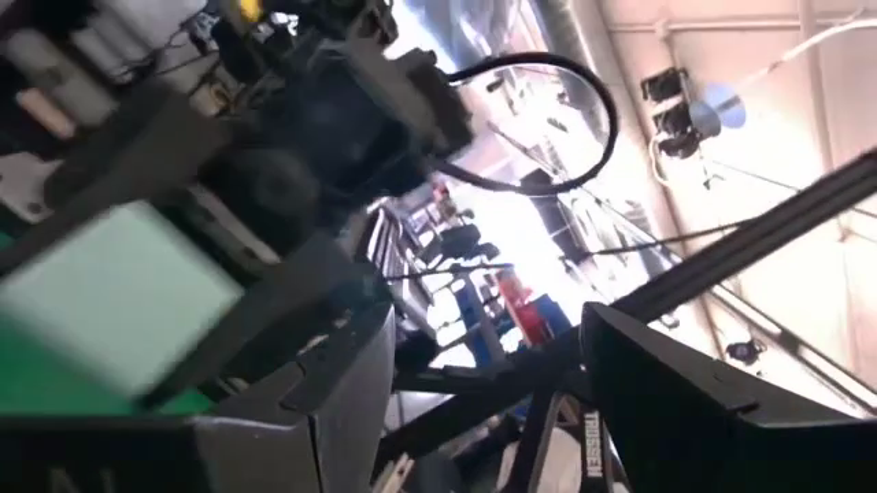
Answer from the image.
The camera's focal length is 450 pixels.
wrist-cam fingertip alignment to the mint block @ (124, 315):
Left: 0.074 meters / up: 0.013 meters.
